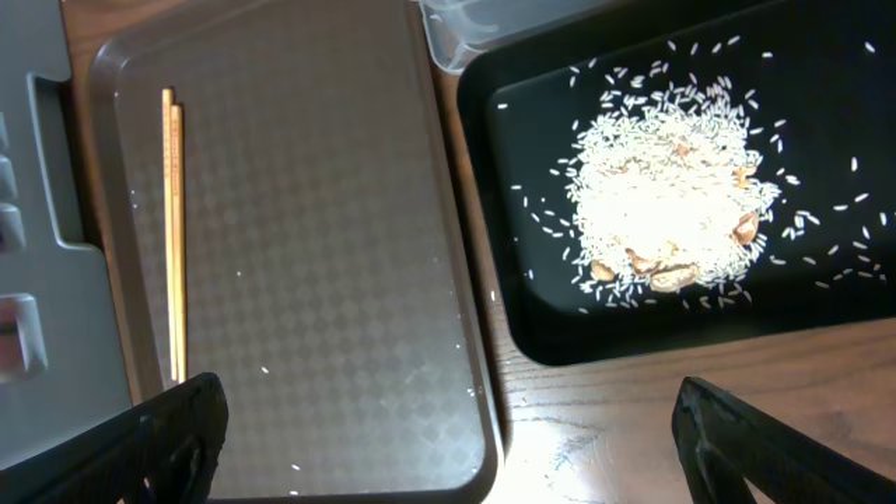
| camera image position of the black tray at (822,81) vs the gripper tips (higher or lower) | higher |
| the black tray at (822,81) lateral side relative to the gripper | right |
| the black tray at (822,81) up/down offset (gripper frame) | up: 2.1 inches |
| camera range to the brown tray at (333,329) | 13.3 inches |
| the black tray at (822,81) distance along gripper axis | 7.7 inches |
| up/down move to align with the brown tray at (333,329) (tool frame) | down: 4.9 inches |
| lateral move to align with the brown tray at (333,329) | left: 3.3 inches |
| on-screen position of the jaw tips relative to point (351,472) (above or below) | above |
